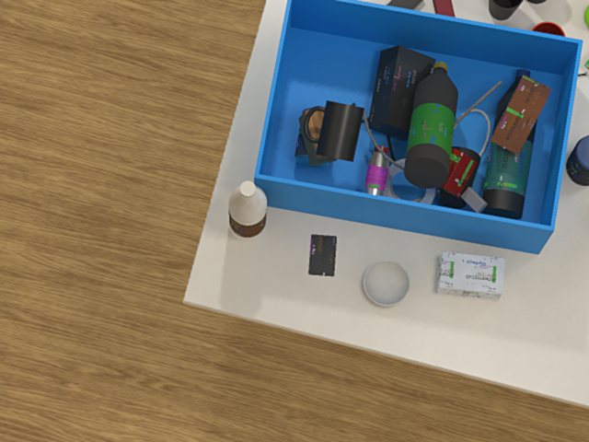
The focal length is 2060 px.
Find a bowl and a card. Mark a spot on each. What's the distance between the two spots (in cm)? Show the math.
Bowl: at (386, 283), depth ≈ 424.5 cm
Card: at (322, 255), depth ≈ 425.9 cm
Offset in the image plane ≈ 14.4 cm
Depth offset = 425.9 − 424.5 = 1.4 cm
Total distance = √(offset in the image plane² + depth offset²) = √(14.4² + 1.4²) = 14.5 cm
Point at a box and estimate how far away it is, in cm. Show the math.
Location: (470, 275)
Opposite edges: (438, 272), (503, 279)
Size in the image = √((503 − 438)² + (279 − 272)²) = 65 px
Real size ≈ 13.3 cm
Depth = focal length × real size / size in the image = 2060 × 13.3 / 65 = 421.5 cm
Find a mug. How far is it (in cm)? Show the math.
Location: (337, 130)
Opposite edges: (303, 123), (358, 134)
Size in the image = √((358 − 303)² + (134 − 123)²) = 56 px
Real size ≈ 11.7 cm
Depth = focal length × real size / size in the image = 2060 × 11.7 / 56 = 430.4 cm
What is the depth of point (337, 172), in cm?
429.8
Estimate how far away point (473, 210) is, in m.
4.286
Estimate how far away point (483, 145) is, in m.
4.314
